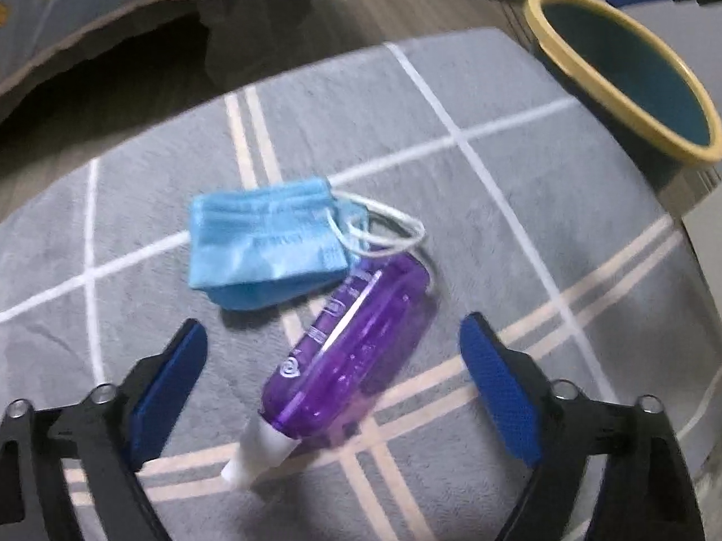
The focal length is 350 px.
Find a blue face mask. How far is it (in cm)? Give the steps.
Position in the image: (263, 248)
Endpoints: (190, 257), (367, 231)
Size in the image = sqrt((367 - 190)**2 + (257 - 231)**2) = 179 px
True size ~ 8.5 cm
Depth = focal length * true size / size in the image = 350 * 8.5 / 179 = 16.6 cm
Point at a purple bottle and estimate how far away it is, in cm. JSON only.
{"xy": [357, 327], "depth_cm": 13.5}
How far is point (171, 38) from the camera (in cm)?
70.2
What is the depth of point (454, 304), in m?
0.16
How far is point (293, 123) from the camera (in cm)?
21.8
